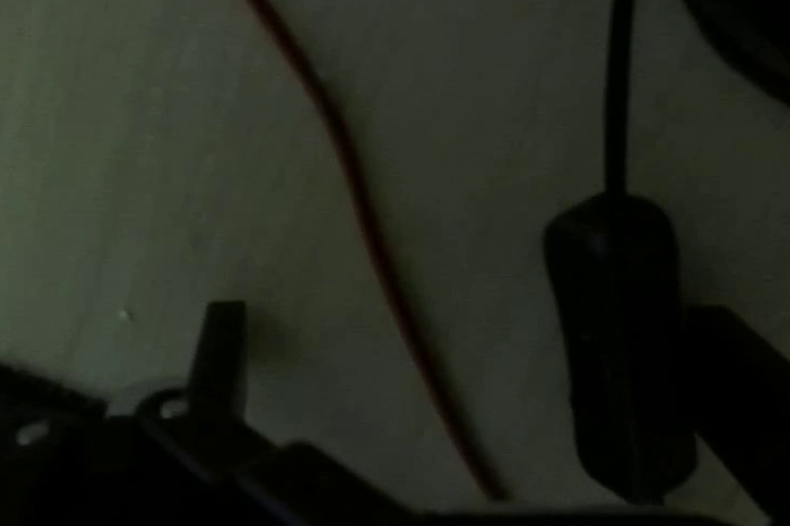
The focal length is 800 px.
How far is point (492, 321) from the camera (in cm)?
15.7
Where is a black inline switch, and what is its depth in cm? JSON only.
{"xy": [606, 240], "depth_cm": 13.6}
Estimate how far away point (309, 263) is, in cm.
15.3
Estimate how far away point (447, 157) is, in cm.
14.7
